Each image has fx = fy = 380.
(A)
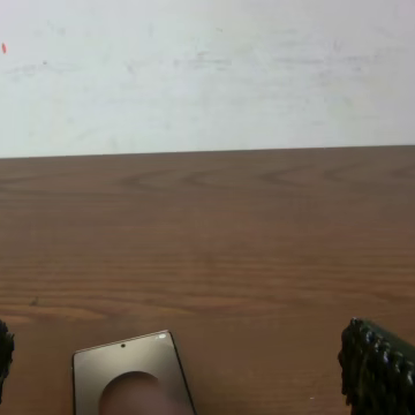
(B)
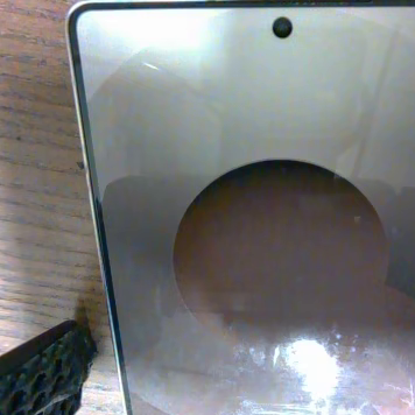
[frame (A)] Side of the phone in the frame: left.
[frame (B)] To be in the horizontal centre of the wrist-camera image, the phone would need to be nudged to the left.
